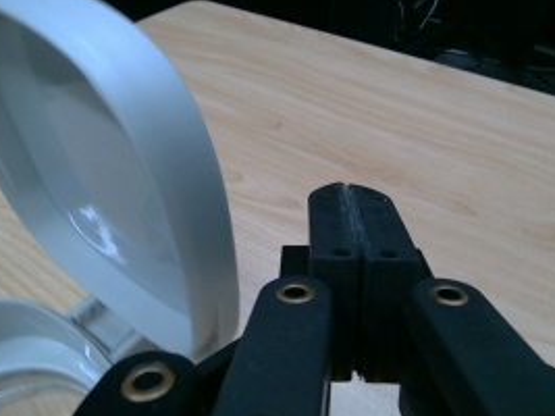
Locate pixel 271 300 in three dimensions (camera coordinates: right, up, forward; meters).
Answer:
(-0.001, -0.015, 0.072)

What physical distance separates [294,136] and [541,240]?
0.612 feet

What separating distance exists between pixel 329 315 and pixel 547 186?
0.29m

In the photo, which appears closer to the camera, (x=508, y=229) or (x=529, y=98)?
(x=508, y=229)

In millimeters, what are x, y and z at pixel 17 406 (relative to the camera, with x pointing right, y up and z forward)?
(-119, -91, 215)

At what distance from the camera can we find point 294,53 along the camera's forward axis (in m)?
0.45

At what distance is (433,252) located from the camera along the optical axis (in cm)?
26.1

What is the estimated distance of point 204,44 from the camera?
1.550 ft

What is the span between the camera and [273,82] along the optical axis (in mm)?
411

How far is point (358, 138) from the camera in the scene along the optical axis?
34.4 cm

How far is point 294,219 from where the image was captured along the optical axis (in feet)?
0.94

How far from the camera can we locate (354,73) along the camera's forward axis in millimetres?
415

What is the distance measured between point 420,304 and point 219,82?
0.38 m

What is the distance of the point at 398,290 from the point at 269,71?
1.233 ft

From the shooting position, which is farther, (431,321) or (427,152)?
(427,152)

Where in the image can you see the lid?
[92,154]

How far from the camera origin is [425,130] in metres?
0.35

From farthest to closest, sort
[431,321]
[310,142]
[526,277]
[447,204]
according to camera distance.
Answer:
1. [310,142]
2. [447,204]
3. [526,277]
4. [431,321]
